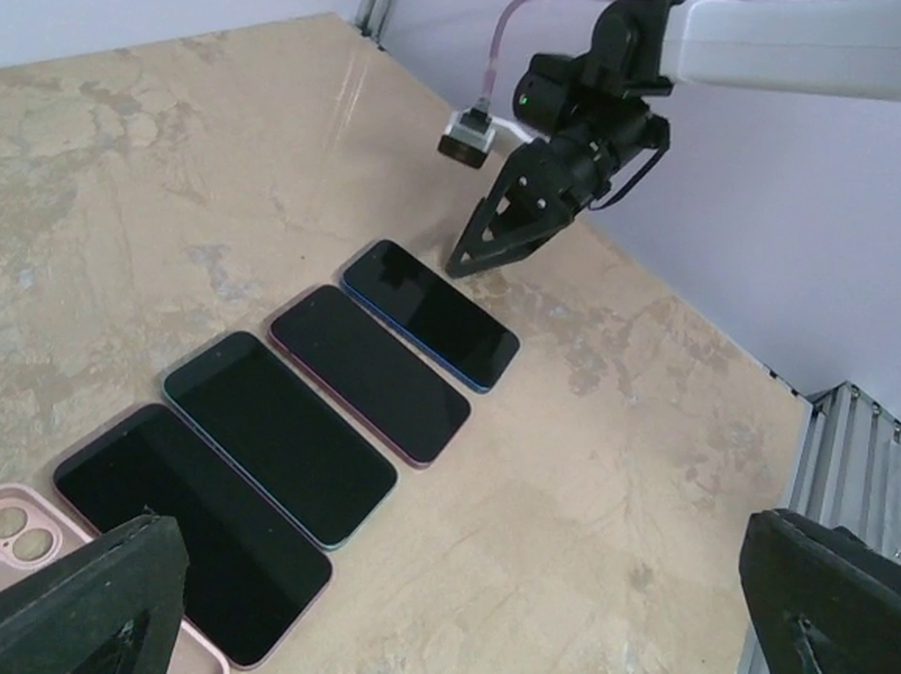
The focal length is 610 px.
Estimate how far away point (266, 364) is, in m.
0.398
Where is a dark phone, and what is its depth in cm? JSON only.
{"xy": [286, 439], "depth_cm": 37.4}
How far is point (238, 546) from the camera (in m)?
0.326
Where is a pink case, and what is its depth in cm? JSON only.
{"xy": [8, 523], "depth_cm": 29.4}
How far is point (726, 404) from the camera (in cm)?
58.7
